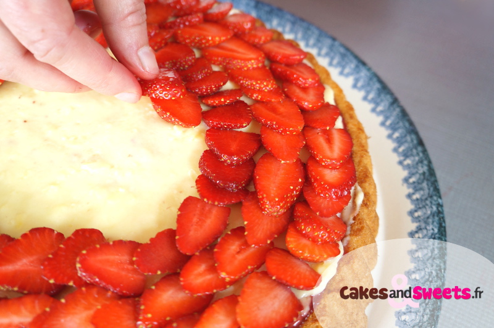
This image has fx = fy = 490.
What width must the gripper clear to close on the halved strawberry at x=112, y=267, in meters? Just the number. 0.022
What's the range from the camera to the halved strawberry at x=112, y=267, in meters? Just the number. 0.208
